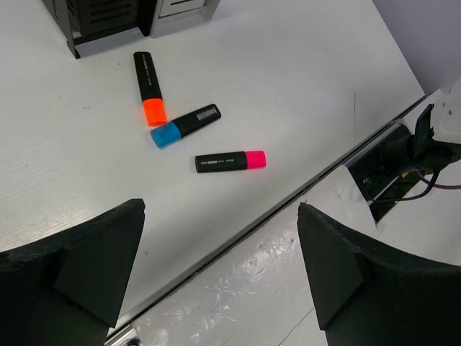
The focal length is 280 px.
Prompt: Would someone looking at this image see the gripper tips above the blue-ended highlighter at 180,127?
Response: no

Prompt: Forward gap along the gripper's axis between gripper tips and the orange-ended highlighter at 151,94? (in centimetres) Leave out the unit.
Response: 23.4

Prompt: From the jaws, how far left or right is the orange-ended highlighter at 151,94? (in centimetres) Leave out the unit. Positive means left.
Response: 9.9

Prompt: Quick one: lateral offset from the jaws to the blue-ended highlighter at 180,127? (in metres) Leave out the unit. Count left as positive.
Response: 0.062

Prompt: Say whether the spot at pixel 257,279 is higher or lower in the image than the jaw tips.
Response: lower

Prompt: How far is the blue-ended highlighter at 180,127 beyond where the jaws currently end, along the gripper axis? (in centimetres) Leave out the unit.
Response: 20.4

